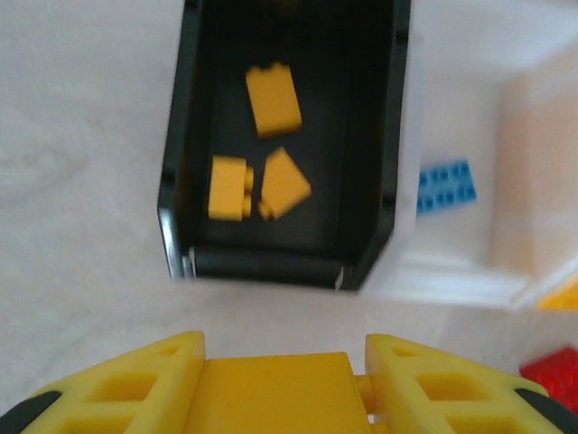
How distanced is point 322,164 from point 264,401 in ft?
0.66

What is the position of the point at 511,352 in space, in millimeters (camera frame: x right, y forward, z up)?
(176, 270, -103)

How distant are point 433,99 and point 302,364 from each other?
0.25m

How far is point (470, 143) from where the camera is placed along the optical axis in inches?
10.72

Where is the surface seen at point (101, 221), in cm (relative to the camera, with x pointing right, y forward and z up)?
(-12.7, 24.6, -0.3)

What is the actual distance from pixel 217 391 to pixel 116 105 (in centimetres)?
23.1

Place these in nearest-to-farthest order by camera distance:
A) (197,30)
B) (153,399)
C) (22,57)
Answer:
(153,399) < (197,30) < (22,57)

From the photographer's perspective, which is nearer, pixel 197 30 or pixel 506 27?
pixel 197 30

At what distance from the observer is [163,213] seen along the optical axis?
6.96 inches

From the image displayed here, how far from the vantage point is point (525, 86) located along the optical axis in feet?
0.79

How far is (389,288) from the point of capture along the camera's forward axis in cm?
22.6

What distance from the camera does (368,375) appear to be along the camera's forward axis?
0.09m

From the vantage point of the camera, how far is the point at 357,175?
8.83 inches

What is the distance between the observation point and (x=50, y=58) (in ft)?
0.81

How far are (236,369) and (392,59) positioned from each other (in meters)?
0.17

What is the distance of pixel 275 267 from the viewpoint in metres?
0.22

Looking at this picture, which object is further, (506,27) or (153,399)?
(506,27)

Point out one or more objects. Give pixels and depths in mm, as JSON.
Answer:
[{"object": "smooth yellow brick", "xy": [272, 399], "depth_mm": 82}, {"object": "black bin", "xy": [362, 136], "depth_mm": 222}]
